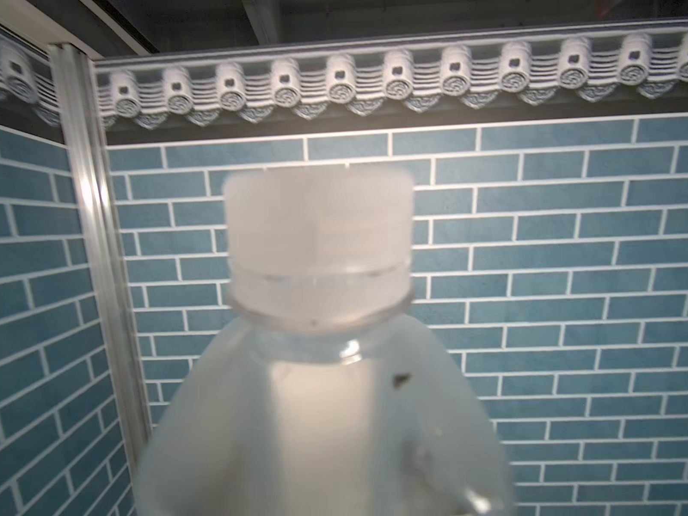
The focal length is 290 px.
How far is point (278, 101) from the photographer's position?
1.393 feet

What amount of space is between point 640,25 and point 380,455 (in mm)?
597

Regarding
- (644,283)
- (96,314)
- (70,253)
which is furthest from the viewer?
(644,283)

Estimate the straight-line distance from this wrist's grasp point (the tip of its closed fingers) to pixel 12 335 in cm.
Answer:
43.4

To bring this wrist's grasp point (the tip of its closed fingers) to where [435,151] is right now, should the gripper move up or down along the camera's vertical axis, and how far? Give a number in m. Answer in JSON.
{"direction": "up", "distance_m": 0.202}

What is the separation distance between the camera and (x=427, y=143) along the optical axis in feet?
1.47

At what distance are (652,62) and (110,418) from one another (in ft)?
3.04

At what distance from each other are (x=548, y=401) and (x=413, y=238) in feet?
1.18

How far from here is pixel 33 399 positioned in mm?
315

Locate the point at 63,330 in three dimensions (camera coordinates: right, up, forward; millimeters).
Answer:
(-391, -94, 365)

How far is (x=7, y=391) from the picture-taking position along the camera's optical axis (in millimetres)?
288

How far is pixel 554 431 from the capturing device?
1.702ft

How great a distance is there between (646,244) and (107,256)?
32.86 inches

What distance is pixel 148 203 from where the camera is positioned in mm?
442

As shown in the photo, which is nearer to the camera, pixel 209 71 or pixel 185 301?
pixel 209 71

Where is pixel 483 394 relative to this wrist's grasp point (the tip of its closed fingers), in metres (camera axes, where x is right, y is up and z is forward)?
(0.247, -0.165, 0.415)

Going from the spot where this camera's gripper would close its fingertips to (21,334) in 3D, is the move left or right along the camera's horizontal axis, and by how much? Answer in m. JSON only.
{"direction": "left", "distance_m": 0.379}

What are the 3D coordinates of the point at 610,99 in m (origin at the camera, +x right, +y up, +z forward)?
(0.365, 0.201, 0.451)

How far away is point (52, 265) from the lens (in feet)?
1.17

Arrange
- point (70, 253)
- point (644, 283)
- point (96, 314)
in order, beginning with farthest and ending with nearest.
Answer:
point (644, 283) > point (96, 314) > point (70, 253)

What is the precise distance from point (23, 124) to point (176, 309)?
28.8 cm

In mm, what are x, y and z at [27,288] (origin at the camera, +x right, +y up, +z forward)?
(-388, -34, 321)

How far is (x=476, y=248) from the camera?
18.60 inches

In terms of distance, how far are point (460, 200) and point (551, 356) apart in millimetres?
292

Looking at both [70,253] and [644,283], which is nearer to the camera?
[70,253]

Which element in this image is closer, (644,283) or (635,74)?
(635,74)

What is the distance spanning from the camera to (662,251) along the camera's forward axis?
0.49 metres
